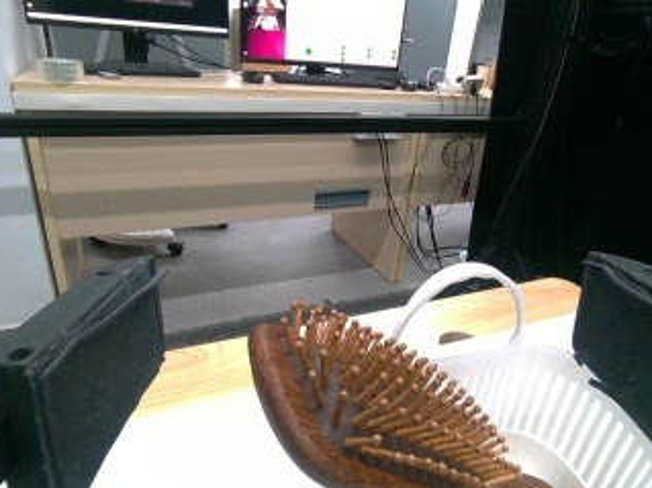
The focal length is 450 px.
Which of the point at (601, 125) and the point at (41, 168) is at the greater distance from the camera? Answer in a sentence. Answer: Comparing how far the point at (601, 125) and the point at (41, 168) are from the camera, the farther is the point at (601, 125).
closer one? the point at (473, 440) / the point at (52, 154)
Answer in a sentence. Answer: The nearer to the camera, of the point at (473, 440) and the point at (52, 154), is the point at (473, 440).
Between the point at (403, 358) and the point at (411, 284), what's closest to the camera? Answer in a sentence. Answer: Comparing the point at (403, 358) with the point at (411, 284), the nearer to the camera is the point at (403, 358).
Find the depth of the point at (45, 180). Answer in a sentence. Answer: The distance from the camera to the point at (45, 180) is 115.1 cm.
